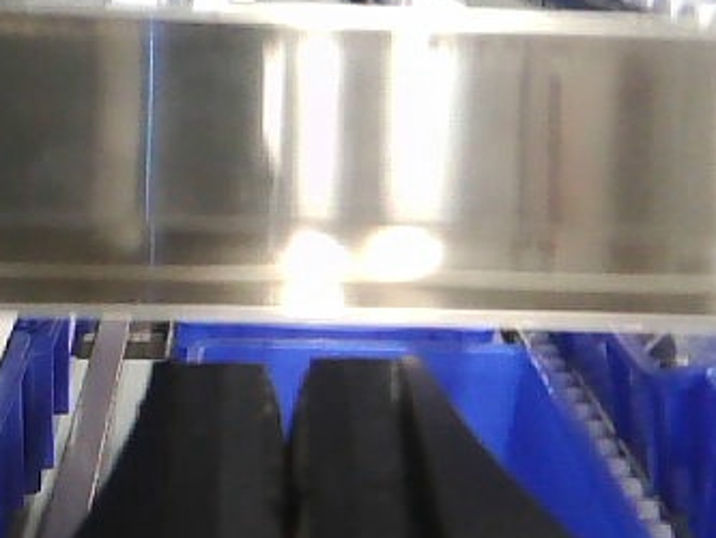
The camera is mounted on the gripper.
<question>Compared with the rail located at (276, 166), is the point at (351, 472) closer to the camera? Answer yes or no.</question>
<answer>Yes.</answer>
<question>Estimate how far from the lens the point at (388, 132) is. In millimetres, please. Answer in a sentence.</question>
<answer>The point at (388, 132) sits 313 millimetres from the camera.</answer>
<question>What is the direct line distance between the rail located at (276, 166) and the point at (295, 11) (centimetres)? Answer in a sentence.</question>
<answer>The estimated distance from the point at (295, 11) to the rail located at (276, 166) is 4.8 centimetres.</answer>
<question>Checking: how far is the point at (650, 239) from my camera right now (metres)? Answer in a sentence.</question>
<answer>In this image, the depth of the point at (650, 239) is roughly 0.336 metres.</answer>
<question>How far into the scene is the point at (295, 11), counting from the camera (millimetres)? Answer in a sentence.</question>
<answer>From the viewpoint of this photo, the point at (295, 11) is 289 millimetres away.</answer>
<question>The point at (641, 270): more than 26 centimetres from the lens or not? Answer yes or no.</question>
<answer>Yes.</answer>
